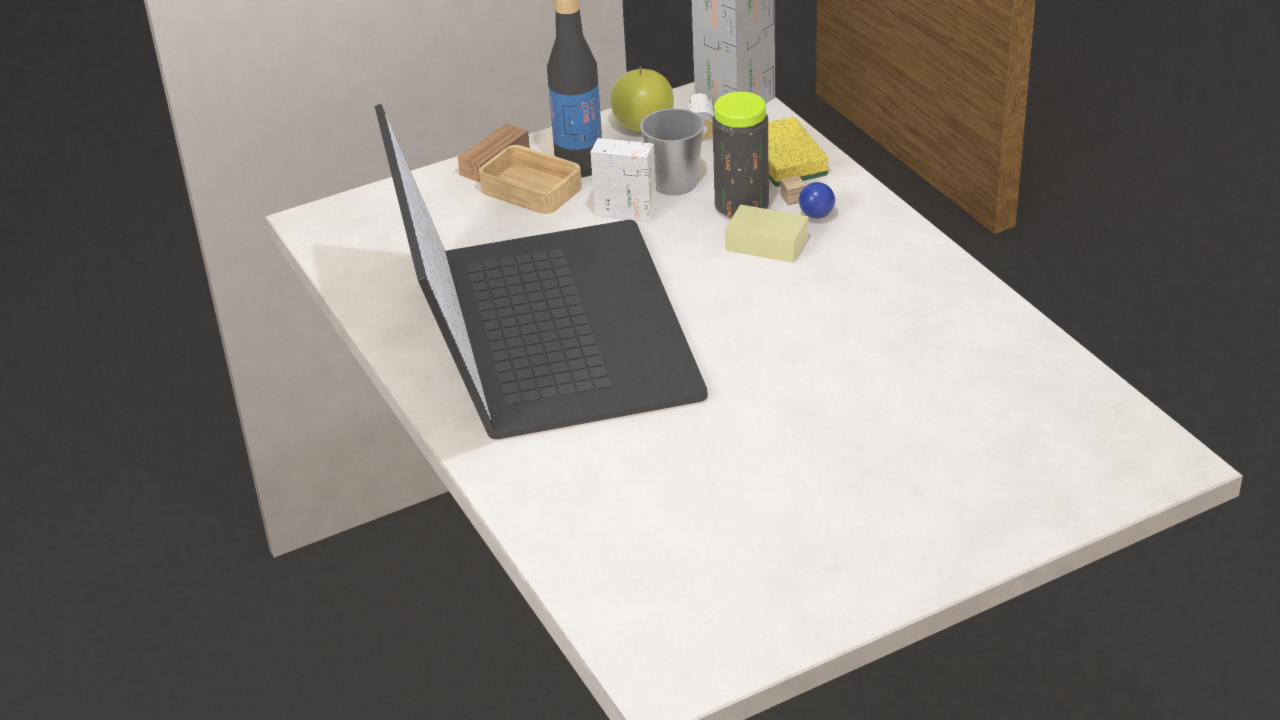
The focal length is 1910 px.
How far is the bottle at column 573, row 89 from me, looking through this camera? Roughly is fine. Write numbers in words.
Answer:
Two hundred twenty-five centimetres.
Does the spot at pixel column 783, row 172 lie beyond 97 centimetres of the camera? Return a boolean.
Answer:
True
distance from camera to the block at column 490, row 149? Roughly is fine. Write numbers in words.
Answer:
Two hundred thirty-four centimetres.
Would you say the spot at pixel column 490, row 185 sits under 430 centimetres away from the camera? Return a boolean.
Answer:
True
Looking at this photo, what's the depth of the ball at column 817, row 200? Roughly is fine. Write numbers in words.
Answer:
Two hundred twenty centimetres.
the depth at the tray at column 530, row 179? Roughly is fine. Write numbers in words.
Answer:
Two hundred thirty-two centimetres.
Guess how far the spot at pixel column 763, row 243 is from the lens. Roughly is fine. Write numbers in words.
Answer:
Two hundred sixteen centimetres.
